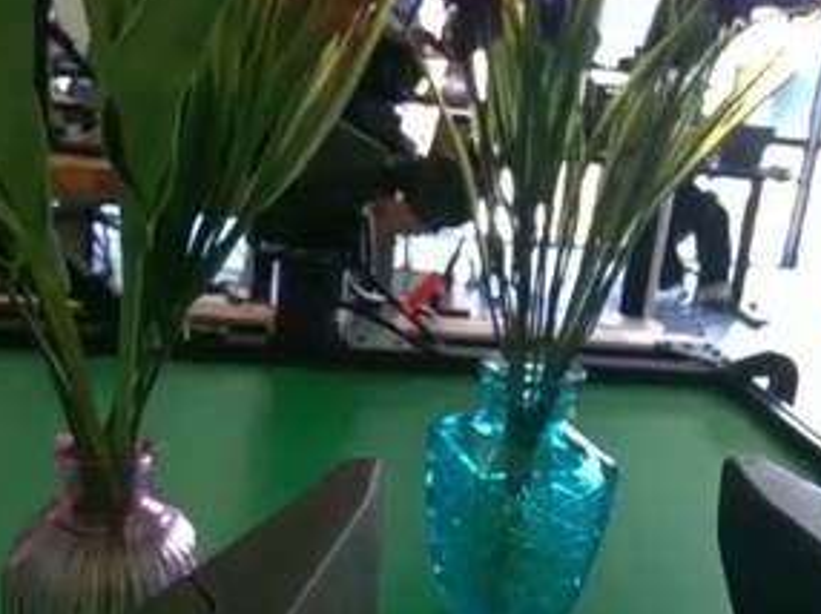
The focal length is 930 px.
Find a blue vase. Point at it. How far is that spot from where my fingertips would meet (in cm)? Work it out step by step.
Where the fingertips would meet: pixel (575, 510), depth ≈ 10.9 cm
Blue vase: pixel (521, 474), depth ≈ 38.5 cm
Forward = object depth - fingertip depth = 38.5 - 10.9 = 27.6 cm
Right of the fingertips ≈ 0.4 cm
Down from the fingertips ≈ 3.2 cm
Distance = √(forward² + right² + down²) = √(27.6² + 0.4² + 3.2²) = 27.8 cm
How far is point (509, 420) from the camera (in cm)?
39.3
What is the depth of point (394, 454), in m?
0.61
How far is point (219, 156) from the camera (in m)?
0.26
